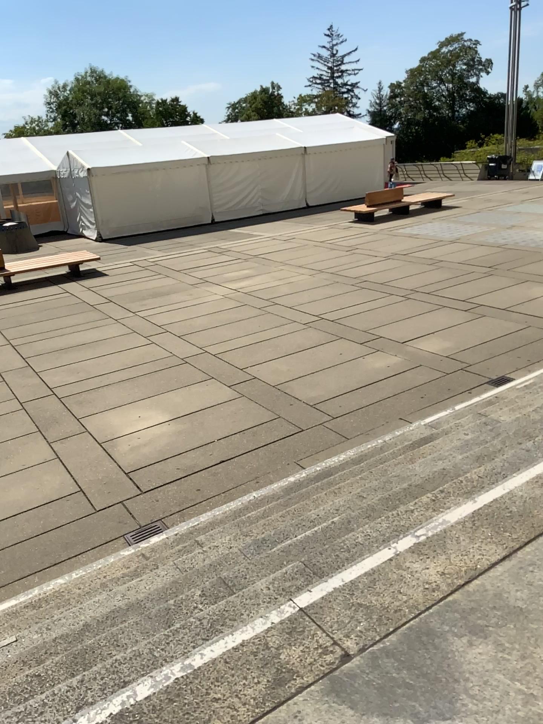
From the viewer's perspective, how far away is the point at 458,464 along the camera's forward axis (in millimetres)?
3451

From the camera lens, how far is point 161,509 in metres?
4.88

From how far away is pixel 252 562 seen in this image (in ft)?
9.10

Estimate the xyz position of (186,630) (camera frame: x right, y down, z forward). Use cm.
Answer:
(-31, 104, 225)

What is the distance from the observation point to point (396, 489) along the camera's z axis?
3.37 m

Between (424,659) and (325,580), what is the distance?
1.68 feet

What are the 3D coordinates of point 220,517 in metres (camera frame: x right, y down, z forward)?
(-0.35, 1.15, 4.21)

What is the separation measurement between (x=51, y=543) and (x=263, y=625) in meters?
2.98

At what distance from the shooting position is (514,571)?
2.15 m

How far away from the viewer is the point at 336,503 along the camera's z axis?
3.47 meters

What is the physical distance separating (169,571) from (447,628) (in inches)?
64.2

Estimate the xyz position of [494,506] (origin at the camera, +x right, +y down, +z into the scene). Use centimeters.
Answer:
(96, 65, 256)

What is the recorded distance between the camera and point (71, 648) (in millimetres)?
2439

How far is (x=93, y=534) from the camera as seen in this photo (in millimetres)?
4582

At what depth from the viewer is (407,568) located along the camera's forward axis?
2.24 meters
